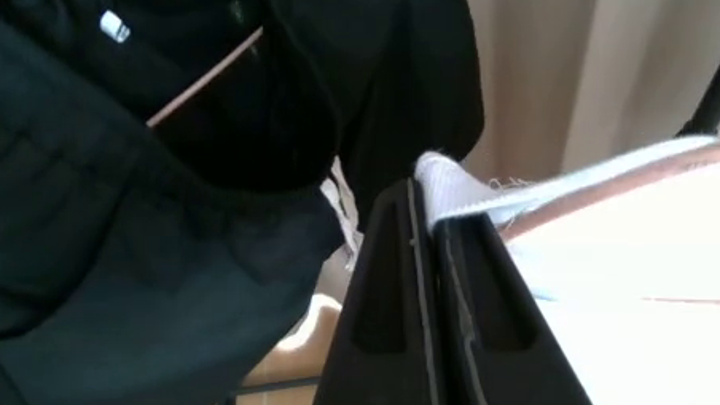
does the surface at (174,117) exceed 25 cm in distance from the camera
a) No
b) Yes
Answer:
b
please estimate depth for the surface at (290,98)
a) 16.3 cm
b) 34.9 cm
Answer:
b
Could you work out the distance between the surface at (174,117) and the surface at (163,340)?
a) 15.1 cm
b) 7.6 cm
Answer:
a
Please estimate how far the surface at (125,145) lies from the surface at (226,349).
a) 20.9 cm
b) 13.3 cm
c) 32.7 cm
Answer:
a
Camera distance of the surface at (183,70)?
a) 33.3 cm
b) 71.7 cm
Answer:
a
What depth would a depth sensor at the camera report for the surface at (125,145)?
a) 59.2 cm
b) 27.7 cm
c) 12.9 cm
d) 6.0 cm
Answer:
b
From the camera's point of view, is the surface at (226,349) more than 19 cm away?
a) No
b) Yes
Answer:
b
